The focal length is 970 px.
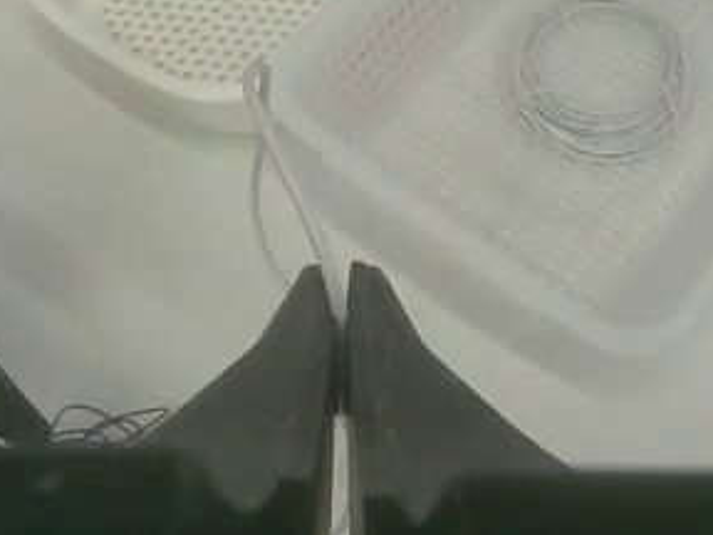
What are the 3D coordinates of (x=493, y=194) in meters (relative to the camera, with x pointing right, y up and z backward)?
(0.091, 0.049, -0.624)

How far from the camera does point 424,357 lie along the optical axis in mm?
106

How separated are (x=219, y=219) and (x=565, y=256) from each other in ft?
0.724

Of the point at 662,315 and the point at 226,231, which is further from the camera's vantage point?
the point at 226,231

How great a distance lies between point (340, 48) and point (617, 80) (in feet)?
0.690

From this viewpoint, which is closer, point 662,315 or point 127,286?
point 662,315

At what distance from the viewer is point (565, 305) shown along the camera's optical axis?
0.479 meters

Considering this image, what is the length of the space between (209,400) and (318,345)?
1.9 cm

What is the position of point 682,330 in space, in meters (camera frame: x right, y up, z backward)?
(0.161, -0.029, -0.477)

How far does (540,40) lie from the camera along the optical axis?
67.2 centimetres

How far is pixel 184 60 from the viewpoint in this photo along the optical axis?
0.667m

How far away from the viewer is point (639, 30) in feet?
2.221

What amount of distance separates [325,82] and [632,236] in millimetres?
217

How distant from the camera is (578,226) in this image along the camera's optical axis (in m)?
0.615

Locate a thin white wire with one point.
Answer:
(285, 179)

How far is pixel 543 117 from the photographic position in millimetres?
644

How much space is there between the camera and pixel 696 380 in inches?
22.73

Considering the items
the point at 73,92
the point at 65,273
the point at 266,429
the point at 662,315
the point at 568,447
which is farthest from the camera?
the point at 73,92
